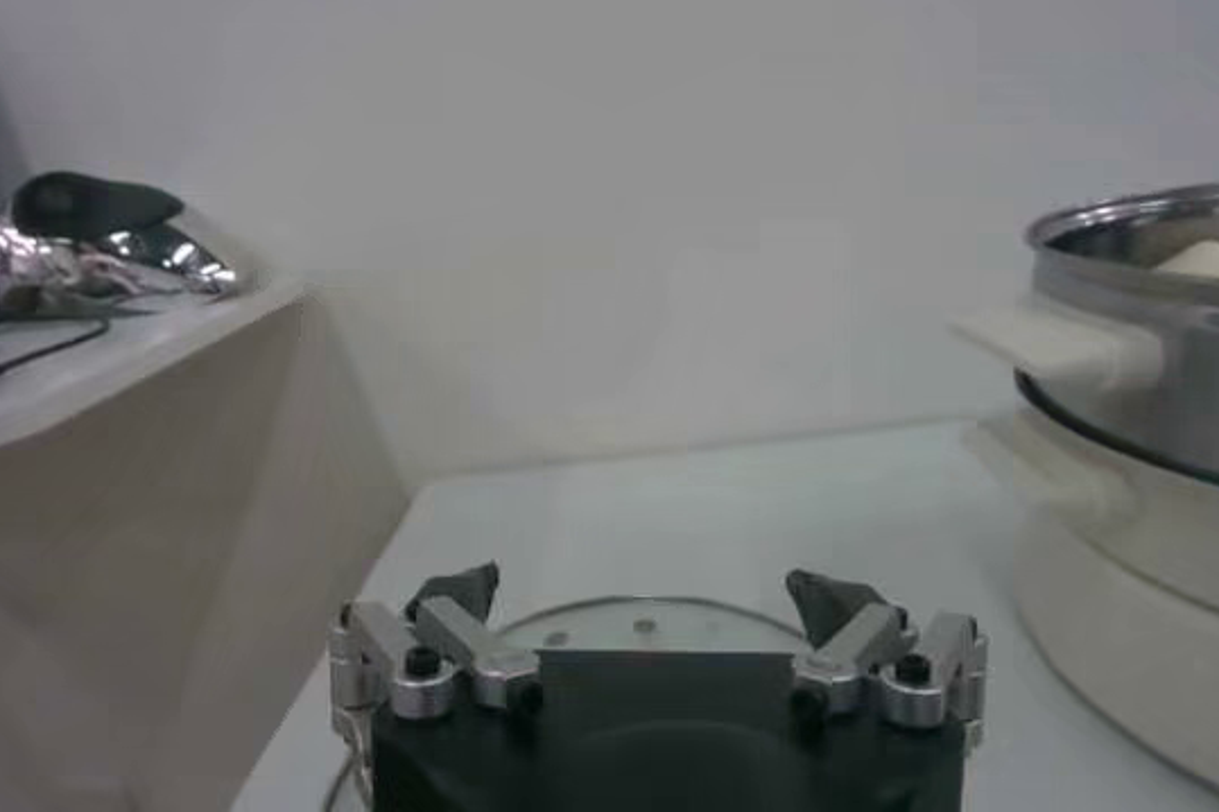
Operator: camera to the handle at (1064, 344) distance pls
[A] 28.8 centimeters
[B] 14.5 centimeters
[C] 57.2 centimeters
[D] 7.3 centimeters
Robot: A
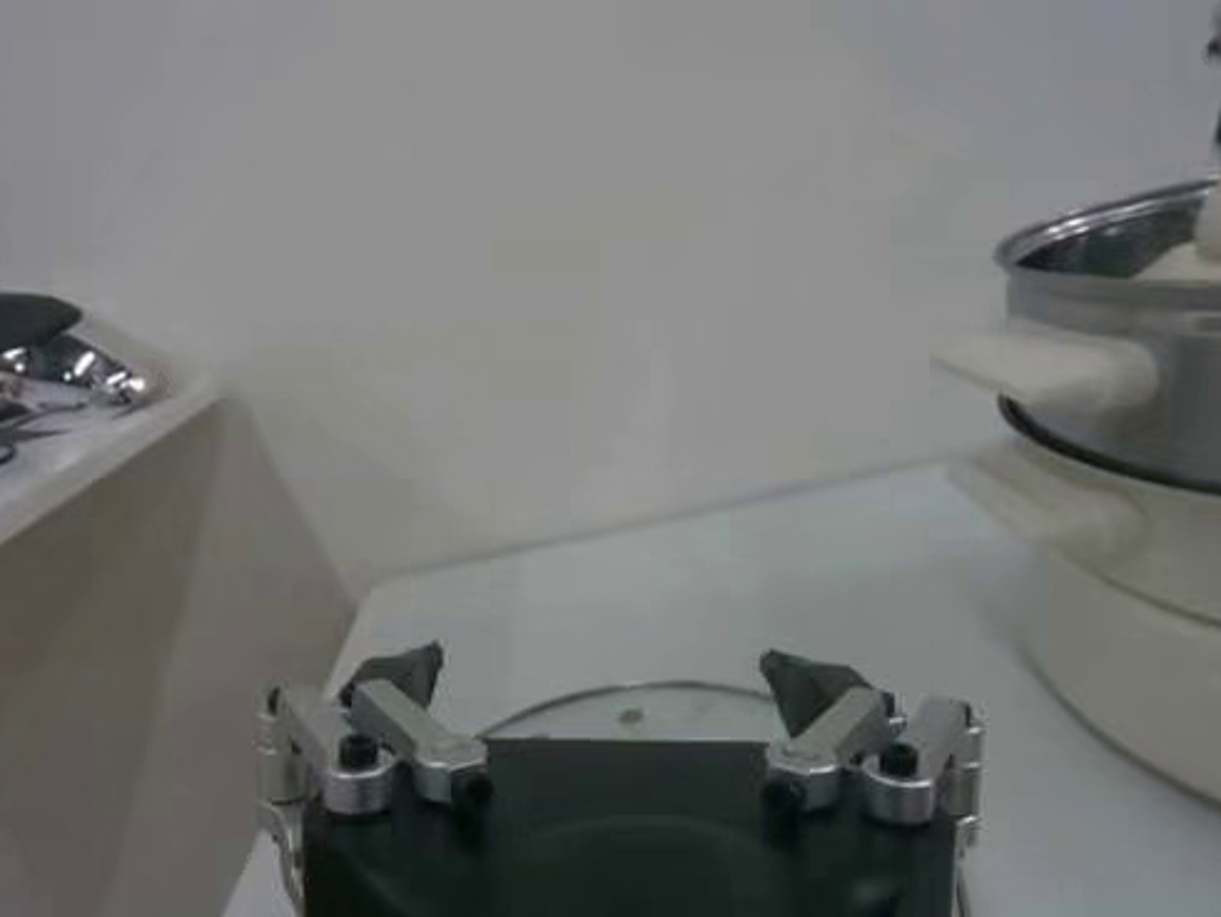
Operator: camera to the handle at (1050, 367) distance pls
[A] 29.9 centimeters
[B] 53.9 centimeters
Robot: A
